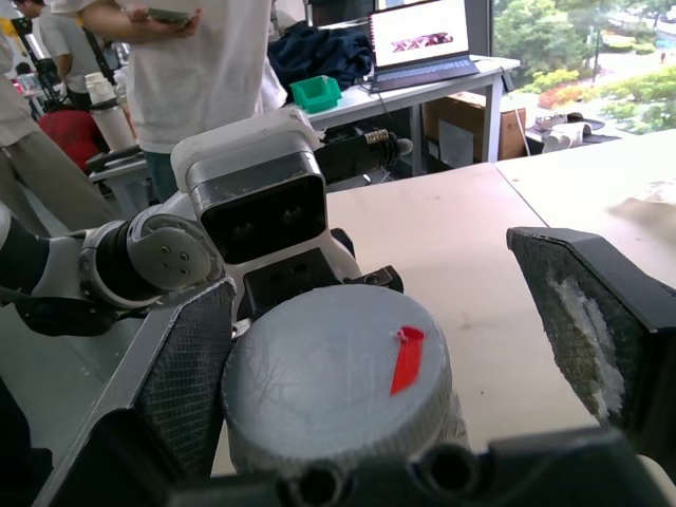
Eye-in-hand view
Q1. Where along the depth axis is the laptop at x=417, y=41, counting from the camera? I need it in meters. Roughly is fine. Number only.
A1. 1.34

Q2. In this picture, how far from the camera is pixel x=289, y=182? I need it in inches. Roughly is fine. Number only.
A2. 5

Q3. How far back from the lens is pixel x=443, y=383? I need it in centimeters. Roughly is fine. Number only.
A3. 8

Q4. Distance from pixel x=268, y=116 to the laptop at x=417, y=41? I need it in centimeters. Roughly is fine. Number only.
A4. 138

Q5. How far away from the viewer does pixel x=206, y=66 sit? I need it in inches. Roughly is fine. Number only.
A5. 38

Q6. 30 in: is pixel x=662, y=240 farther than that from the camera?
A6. Nope

